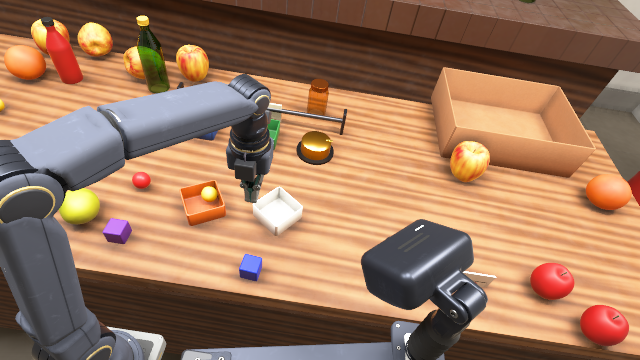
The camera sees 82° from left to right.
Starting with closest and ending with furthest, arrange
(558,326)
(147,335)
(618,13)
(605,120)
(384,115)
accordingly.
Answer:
(147,335) → (558,326) → (384,115) → (618,13) → (605,120)

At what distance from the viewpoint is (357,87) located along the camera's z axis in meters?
1.744

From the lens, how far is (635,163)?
2.857m

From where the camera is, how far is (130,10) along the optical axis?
62.42 inches

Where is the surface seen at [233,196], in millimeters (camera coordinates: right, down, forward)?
(-249, 47, 1063)

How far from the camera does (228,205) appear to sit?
1040mm

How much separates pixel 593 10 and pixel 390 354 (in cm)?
181.6

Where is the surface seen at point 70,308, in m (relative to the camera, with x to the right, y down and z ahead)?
(-0.301, 0.155, 0.445)

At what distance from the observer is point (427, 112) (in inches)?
56.93

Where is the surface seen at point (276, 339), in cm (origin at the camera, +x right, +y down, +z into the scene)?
(-15.1, 55.5, 128.5)

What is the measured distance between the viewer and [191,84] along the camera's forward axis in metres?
1.388

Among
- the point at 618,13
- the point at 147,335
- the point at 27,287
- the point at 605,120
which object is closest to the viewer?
the point at 27,287

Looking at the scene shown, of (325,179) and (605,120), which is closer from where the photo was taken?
(325,179)

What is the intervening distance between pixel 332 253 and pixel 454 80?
35.35 inches

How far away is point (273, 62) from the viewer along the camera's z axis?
1.695 meters

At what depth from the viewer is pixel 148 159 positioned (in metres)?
1.118

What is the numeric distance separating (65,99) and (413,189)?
47.18 inches

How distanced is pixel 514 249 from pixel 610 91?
3087 millimetres

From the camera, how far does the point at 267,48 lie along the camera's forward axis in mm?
1647

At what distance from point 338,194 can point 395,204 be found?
174 mm

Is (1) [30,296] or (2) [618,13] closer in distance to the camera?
(1) [30,296]

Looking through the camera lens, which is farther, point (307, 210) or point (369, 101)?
point (369, 101)

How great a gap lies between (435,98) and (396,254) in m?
1.236
